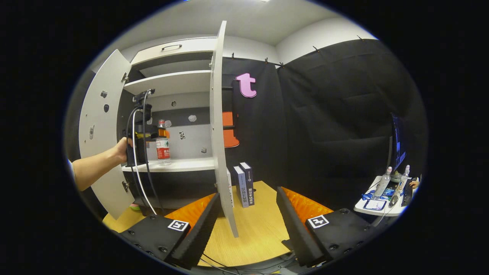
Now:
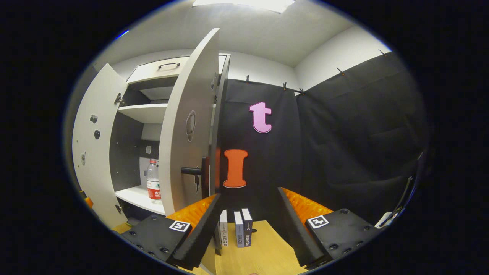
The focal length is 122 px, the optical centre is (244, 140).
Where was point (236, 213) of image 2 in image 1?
[235, 167]
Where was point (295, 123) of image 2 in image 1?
[277, 90]
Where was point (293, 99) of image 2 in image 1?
[275, 71]
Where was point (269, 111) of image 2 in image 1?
[254, 80]
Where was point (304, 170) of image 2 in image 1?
[289, 129]
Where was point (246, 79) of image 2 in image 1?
[232, 56]
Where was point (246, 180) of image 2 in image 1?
[239, 139]
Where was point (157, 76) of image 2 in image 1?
[160, 56]
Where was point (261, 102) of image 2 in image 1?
[246, 73]
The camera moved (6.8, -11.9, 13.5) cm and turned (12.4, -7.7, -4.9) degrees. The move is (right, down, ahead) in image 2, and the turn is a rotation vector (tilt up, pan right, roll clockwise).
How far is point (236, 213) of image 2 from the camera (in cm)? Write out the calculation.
Match in image 1: (235, 167)
Lens distortion: too large to triangulate
Depth by eye ≈ 58.0 cm
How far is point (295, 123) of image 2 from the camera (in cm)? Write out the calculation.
Match in image 1: (277, 90)
Lens distortion: too large to triangulate
Depth by eye ≈ 100.2 cm
